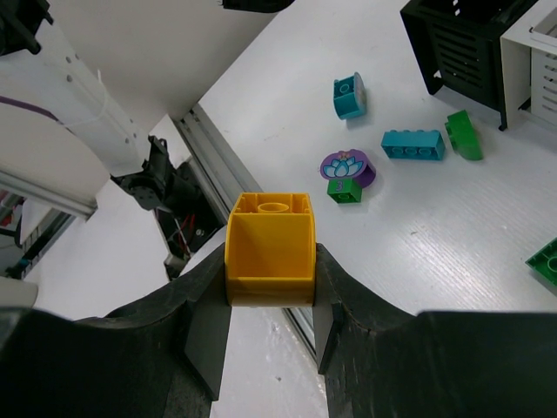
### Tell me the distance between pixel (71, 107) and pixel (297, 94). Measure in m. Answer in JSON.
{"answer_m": 0.333}

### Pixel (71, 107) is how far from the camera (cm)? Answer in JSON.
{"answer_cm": 37.4}

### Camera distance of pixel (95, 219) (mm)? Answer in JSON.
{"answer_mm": 795}

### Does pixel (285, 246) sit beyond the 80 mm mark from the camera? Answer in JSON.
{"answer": true}

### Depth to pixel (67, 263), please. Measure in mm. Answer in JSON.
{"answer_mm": 785}

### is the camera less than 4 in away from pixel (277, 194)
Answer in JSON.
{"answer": false}

